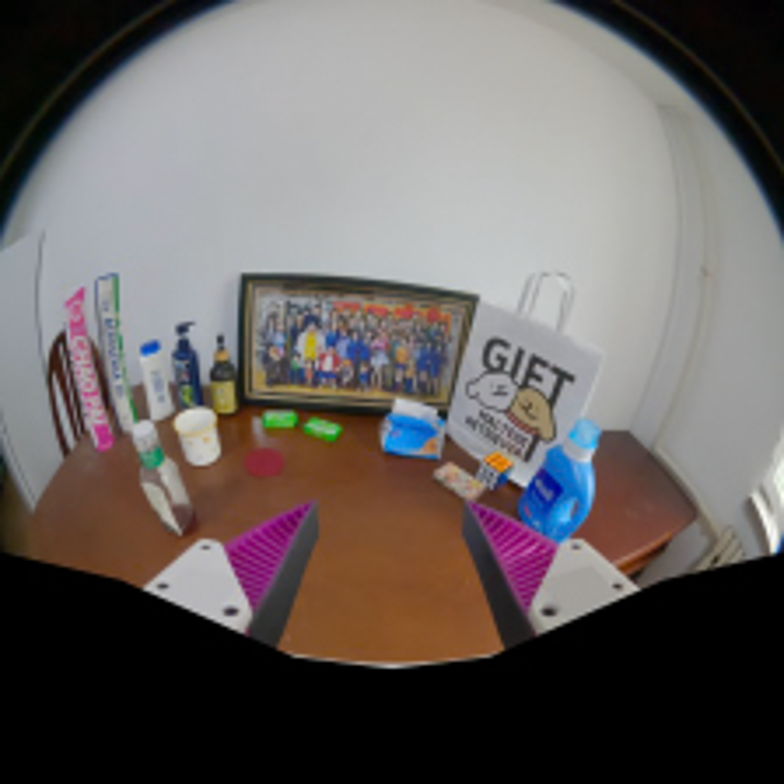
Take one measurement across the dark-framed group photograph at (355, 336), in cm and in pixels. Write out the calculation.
Real size ~ 32.0 cm
Opposite edges: (351, 406), (359, 280)
Apparent size = sqrt((359 - 351)**2 + (406 - 280)**2) = 126 px
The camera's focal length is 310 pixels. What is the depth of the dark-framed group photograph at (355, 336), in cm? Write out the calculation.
Distance from the camera = focal length * real size / apparent size = 310 * 32.0 / 126 = 78.7 cm
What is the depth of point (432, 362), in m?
0.796
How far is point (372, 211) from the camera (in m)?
0.667
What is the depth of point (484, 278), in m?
0.776
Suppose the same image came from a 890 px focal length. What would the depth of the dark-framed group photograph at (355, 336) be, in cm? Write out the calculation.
Distance from the camera = focal length * real size / apparent size = 890 * 32.0 / 126 = 226.0 cm
